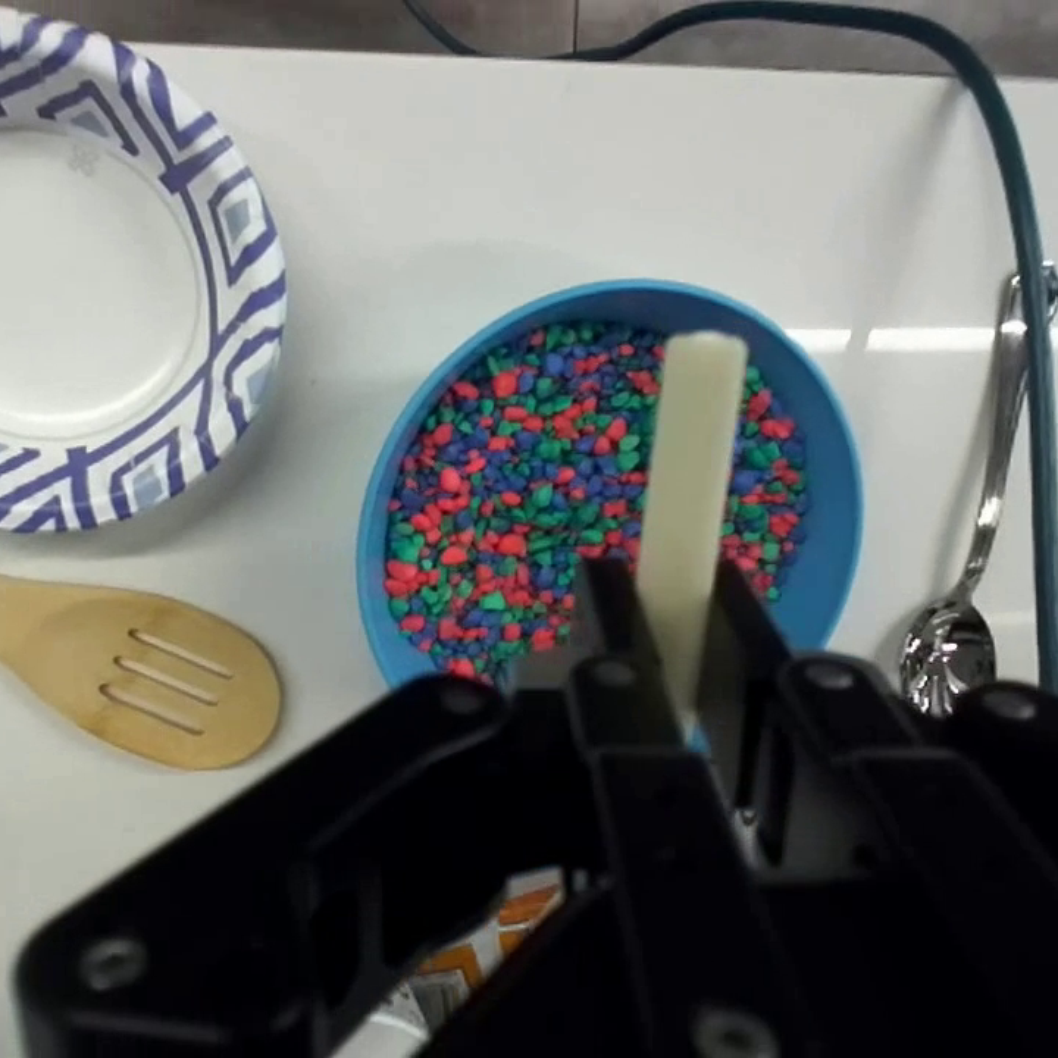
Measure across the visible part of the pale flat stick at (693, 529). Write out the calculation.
Real span ≈ 1.1 cm
Edge pixels: (642, 522), (722, 533)
Span in the image = √((722 - 642)² + (533 - 522)²) = 81 px
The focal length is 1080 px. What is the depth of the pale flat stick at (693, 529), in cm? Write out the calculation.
Distance = focal length × real span / span in the image = 1080 × 1.1 / 81 = 14.7 cm
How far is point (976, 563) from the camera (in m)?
0.464
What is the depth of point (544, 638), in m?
0.398
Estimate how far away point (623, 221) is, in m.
0.392
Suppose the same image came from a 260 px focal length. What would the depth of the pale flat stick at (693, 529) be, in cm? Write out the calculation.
Distance = focal length × real span / span in the image = 260 × 1.1 / 81 = 3.5 cm
